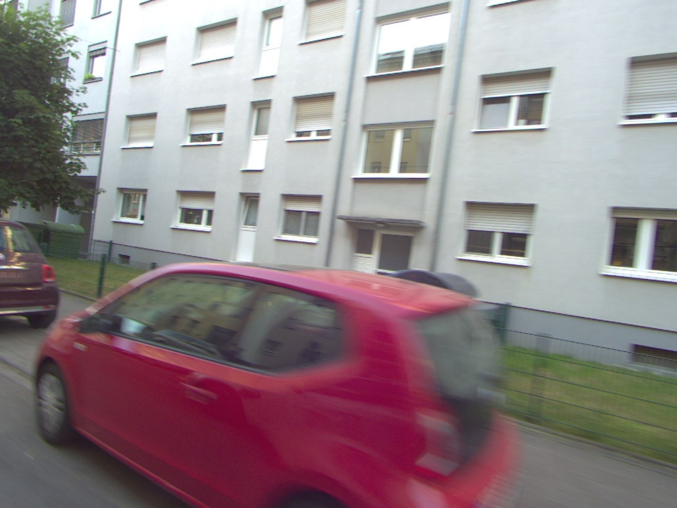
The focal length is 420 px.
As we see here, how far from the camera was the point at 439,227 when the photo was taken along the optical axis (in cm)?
997

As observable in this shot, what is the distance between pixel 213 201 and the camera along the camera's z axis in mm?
13958

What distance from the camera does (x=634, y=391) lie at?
6.09 metres

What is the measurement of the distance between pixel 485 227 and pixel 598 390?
173 inches

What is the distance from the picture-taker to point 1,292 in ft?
16.7

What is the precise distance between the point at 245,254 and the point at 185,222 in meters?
3.38

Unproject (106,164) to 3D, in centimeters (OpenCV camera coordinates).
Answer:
(-954, -351, 1695)

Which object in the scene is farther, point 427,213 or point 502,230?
point 427,213

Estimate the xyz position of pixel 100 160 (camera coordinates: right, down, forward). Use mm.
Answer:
(-9899, -3726, 17163)

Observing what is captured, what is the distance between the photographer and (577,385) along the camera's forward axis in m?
6.13

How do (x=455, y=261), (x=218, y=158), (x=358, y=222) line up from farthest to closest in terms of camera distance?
(x=218, y=158) > (x=358, y=222) > (x=455, y=261)

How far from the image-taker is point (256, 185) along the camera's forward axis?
12.9 metres

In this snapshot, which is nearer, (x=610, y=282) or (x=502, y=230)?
(x=610, y=282)

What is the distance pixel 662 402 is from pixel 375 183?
728cm

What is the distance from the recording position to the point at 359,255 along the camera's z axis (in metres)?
11.2

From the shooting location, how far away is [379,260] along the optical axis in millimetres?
10910

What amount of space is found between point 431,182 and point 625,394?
5.85 meters

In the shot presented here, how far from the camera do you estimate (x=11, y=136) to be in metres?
10.8

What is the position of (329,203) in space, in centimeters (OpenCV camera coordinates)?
(-26, -133, 1153)

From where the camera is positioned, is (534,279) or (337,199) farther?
(337,199)

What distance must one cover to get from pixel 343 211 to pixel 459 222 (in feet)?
10.1

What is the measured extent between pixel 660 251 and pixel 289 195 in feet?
33.1

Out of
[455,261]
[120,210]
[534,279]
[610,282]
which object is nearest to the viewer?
[610,282]
